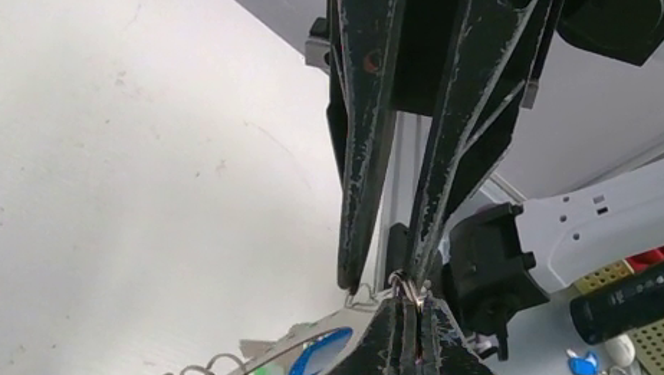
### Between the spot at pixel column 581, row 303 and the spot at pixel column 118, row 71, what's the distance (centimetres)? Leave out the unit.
60.6

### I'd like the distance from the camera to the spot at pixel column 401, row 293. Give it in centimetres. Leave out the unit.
14.3

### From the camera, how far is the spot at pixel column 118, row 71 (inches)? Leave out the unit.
19.3

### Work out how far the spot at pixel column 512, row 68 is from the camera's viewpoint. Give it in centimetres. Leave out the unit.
17.7

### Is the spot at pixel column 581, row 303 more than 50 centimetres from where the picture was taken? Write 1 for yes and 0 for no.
1

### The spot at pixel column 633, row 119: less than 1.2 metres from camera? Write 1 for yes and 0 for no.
1

